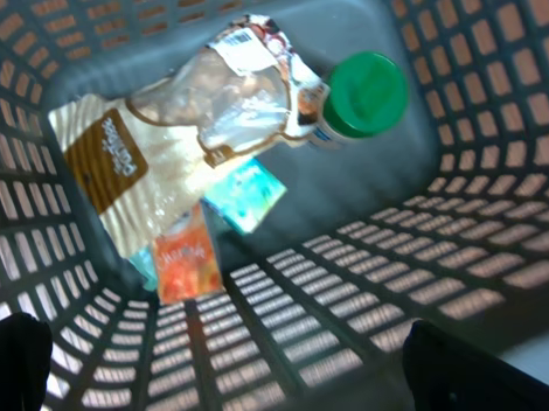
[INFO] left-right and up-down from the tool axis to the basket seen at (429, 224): 162 mm right, 75 mm down.
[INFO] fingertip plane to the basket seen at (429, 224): 189 mm.
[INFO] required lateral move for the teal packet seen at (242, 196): Right.
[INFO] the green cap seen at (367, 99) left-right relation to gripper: Right.
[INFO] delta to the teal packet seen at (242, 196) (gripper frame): 15 mm right, 61 mm down, 211 mm forward.
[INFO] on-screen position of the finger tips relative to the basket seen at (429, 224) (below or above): Below.
